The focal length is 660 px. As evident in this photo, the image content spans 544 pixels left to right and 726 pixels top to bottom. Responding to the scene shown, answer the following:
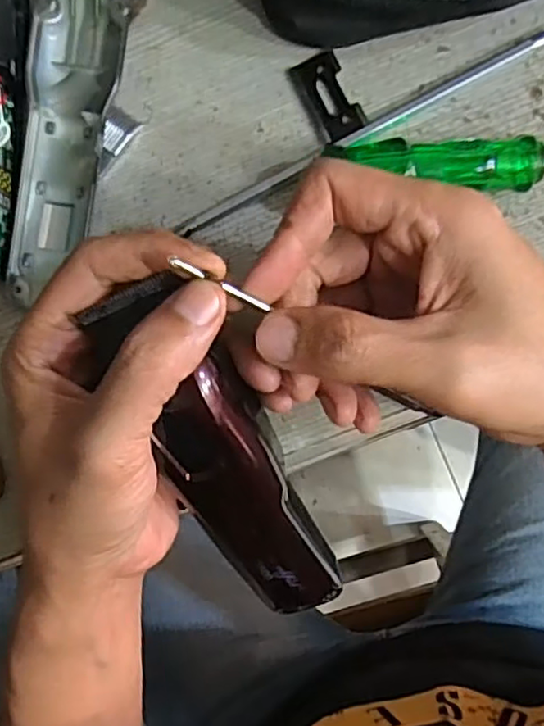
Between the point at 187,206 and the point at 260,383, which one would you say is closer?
the point at 260,383

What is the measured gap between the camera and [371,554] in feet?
3.361

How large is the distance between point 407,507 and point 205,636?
0.656 m

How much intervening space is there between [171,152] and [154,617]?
460mm

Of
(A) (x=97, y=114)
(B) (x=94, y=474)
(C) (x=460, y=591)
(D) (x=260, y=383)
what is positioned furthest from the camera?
(C) (x=460, y=591)

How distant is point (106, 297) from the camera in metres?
0.233

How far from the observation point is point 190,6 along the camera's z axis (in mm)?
324

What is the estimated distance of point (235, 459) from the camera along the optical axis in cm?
24.0

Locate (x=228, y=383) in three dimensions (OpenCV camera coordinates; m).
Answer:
(-0.016, 0.008, 0.240)

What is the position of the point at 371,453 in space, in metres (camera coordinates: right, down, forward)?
(0.179, 0.165, 1.188)

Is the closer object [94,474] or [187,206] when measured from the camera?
[94,474]

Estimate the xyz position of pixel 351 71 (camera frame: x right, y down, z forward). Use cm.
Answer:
(3.6, -13.3, 31.1)

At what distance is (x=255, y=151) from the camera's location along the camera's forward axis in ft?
1.020

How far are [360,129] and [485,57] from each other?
0.210 ft

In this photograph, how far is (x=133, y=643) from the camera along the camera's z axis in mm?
286

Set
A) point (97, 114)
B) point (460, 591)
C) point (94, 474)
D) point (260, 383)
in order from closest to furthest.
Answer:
point (94, 474), point (260, 383), point (97, 114), point (460, 591)

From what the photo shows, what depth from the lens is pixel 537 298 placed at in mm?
217

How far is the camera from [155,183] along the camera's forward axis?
0.313 meters

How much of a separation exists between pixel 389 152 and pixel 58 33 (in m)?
0.165

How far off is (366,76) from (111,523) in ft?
0.748

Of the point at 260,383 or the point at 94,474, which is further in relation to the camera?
the point at 260,383

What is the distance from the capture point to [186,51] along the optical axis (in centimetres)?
32.1

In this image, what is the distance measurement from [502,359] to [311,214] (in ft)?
0.256
